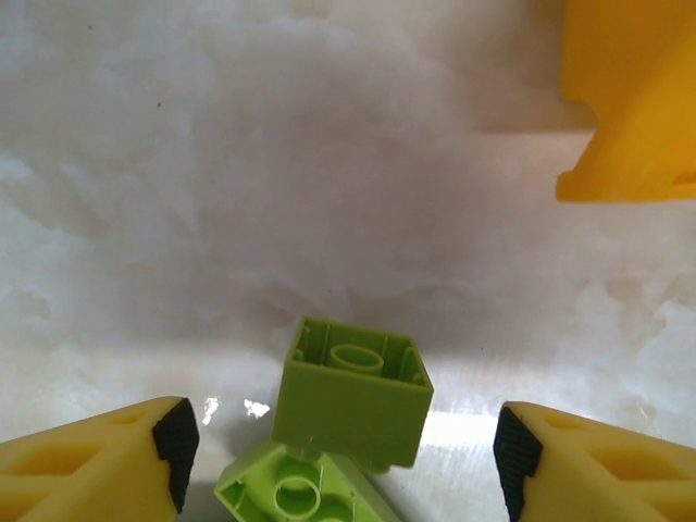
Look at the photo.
Give your best guess for how wide the upturned lime brick seen at (353, 393) is. Tell me briefly.
Answer:
Maybe 3.1cm.
How far does the camera sit from the upturned lime brick seen at (353, 393)? Tell me briefly.
Answer:
8.8cm, roughly.
